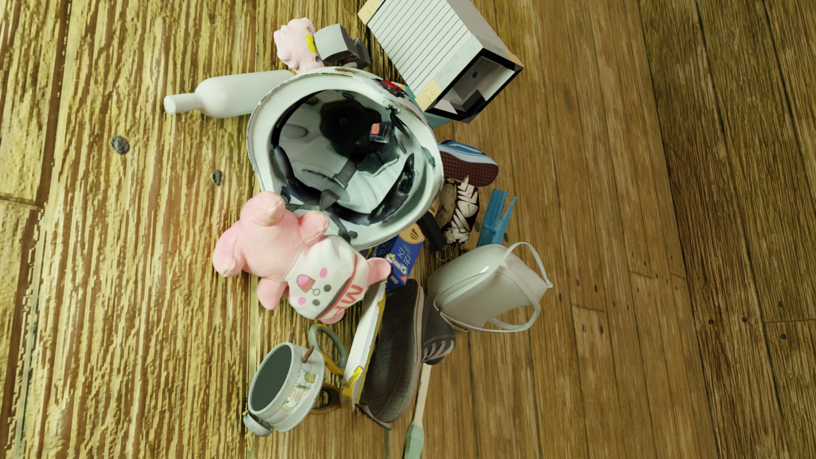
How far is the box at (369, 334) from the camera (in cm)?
82.6
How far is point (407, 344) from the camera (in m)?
0.856
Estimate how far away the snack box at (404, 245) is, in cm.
98.7
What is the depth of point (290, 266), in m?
0.715
